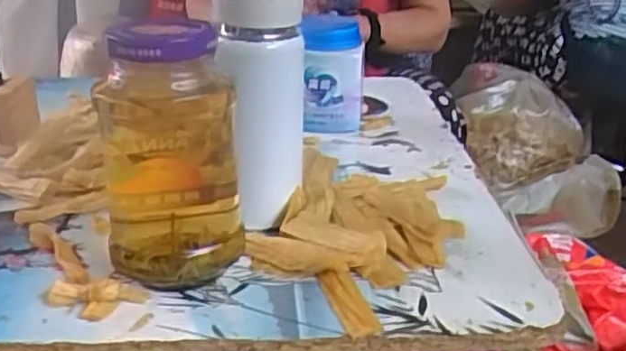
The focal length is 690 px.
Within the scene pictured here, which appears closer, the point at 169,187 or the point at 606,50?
the point at 169,187

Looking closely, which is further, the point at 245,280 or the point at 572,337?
the point at 572,337

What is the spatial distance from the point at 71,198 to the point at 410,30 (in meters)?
0.727

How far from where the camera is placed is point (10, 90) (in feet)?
2.239

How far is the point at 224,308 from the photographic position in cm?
46.9

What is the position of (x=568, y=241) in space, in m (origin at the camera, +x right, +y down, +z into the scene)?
(0.435, 0.112, 1.184)

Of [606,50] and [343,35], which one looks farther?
[606,50]

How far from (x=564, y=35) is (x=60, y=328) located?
1.559 m

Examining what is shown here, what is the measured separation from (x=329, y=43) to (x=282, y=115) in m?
0.165

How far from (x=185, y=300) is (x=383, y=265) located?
14.2 centimetres

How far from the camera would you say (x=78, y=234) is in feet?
1.827

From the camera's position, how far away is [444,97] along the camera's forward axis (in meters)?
1.037

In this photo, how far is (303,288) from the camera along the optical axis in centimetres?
48.9

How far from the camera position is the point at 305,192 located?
1.901 feet

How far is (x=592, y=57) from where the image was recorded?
1695mm

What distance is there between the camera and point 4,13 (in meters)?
2.094

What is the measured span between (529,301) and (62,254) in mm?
338

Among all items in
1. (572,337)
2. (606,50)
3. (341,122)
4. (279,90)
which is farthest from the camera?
(606,50)

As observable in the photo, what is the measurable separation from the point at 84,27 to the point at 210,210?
51.24 inches

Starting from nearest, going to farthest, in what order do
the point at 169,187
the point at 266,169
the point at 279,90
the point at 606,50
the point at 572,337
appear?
the point at 169,187 → the point at 279,90 → the point at 266,169 → the point at 572,337 → the point at 606,50

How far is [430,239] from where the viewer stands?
1.731 feet

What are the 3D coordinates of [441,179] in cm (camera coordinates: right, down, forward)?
(11.8, 0.3, 63.9)

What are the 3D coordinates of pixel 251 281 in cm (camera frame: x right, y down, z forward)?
(-4.4, 7.7, 50.0)
